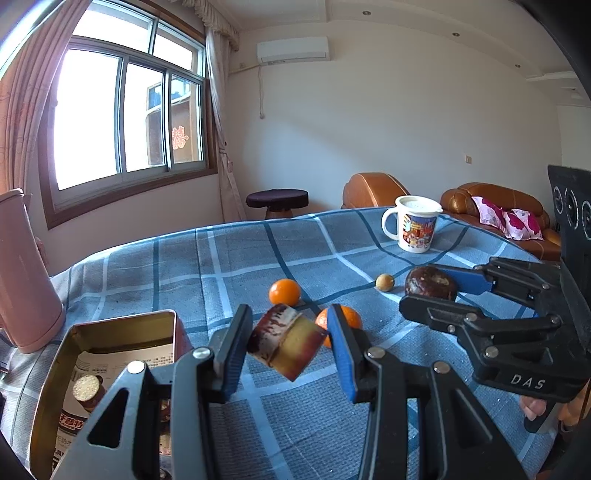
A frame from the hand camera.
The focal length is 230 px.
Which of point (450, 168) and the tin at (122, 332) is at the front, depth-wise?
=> tin at (122, 332)
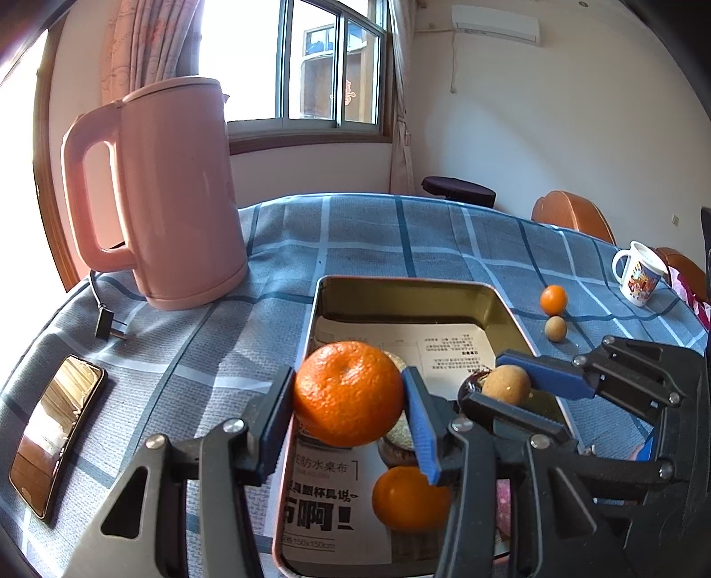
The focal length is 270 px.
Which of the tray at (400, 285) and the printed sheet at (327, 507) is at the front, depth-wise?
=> printed sheet
